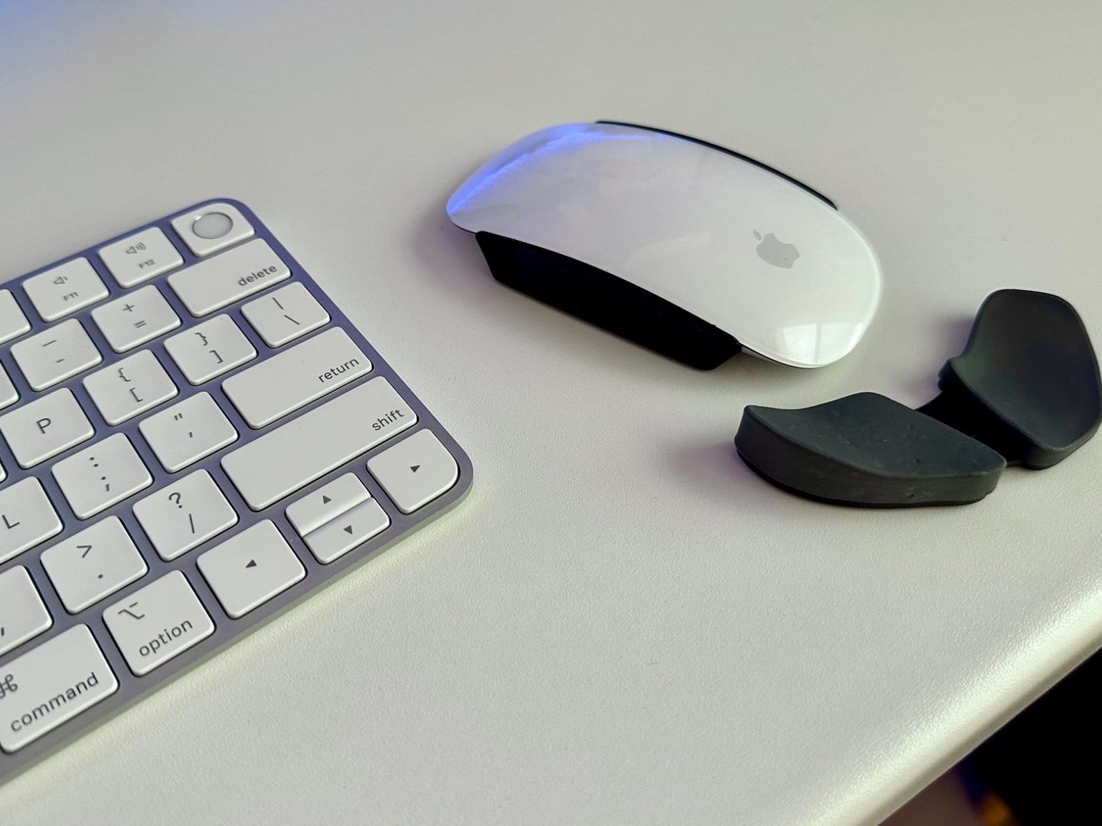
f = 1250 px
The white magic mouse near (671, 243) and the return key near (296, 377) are 9 centimeters apart.
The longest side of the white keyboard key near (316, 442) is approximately 4 centimeters.
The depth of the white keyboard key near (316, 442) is 25 centimeters.
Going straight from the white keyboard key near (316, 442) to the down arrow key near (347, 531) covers 2 centimeters.
